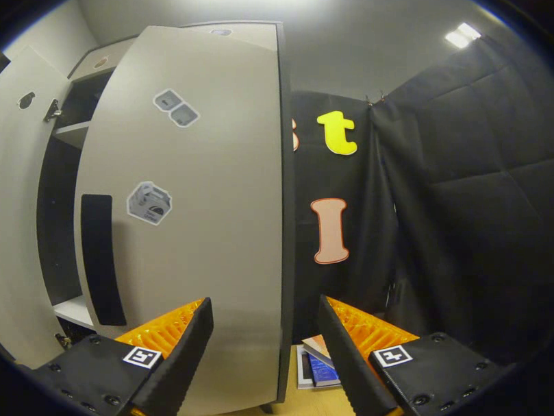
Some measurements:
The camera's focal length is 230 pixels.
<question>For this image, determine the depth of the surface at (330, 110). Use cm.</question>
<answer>approx. 100.8 centimeters</answer>
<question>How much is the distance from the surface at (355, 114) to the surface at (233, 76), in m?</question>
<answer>approx. 0.976 meters</answer>
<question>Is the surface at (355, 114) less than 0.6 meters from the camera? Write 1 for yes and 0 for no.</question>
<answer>0</answer>
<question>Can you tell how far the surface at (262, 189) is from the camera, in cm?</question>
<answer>approx. 25.5 centimeters</answer>
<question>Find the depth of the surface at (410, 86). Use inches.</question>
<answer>approx. 27.3 inches</answer>
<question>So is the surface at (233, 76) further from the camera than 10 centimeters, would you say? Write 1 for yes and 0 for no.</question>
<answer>1</answer>
